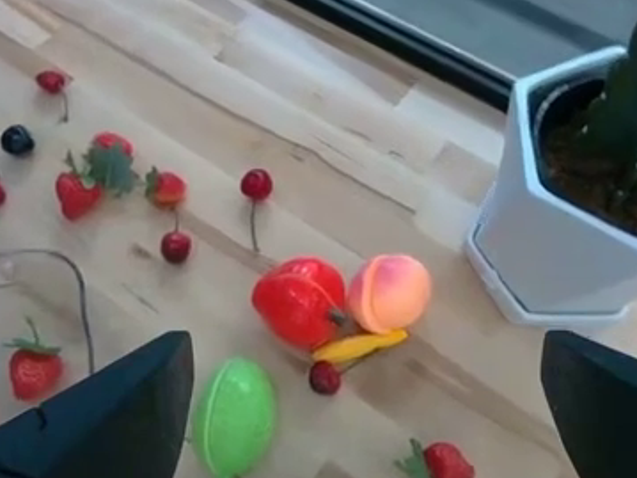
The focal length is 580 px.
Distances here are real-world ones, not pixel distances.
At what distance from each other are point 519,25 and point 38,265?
1728 mm

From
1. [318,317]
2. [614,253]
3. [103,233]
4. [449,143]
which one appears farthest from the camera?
[449,143]

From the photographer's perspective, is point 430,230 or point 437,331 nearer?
point 437,331

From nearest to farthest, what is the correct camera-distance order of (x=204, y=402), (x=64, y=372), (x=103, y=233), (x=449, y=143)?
(x=204, y=402), (x=64, y=372), (x=103, y=233), (x=449, y=143)

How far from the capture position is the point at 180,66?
522 mm

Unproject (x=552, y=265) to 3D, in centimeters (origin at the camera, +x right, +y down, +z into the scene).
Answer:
(13.8, 1.6, 33.7)

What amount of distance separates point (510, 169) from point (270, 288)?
16.6 cm

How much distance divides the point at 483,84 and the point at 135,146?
0.976ft

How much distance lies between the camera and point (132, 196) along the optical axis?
18.12 inches

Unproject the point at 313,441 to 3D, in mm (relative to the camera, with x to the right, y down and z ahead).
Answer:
(-3, 133, 376)

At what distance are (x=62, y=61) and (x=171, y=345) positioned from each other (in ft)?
1.661

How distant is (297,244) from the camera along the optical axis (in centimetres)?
44.1

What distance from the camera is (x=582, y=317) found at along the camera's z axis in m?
0.387

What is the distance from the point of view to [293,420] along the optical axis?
0.382 meters

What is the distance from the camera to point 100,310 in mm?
417

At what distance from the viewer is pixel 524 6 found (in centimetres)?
182.7

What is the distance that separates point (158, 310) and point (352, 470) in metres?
0.175

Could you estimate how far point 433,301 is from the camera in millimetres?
420

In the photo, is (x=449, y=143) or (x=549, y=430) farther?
(x=449, y=143)

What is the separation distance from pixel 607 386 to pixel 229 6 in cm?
54.4

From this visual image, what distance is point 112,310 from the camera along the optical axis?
41.7cm

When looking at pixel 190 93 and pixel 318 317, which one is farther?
pixel 190 93

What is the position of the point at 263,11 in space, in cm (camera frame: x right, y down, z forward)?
(-5.2, -21.4, 55.2)
